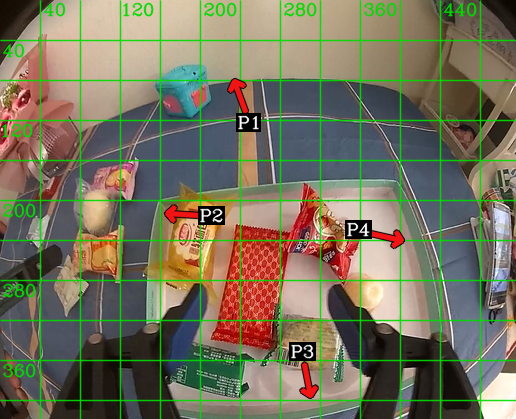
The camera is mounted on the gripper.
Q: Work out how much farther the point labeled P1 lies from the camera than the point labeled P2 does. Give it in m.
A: 0.176 m
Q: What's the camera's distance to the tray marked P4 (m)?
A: 0.209 m
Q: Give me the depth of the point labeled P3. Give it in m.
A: 0.137 m
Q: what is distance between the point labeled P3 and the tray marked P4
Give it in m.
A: 0.203 m
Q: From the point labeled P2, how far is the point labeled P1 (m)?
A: 0.347 m
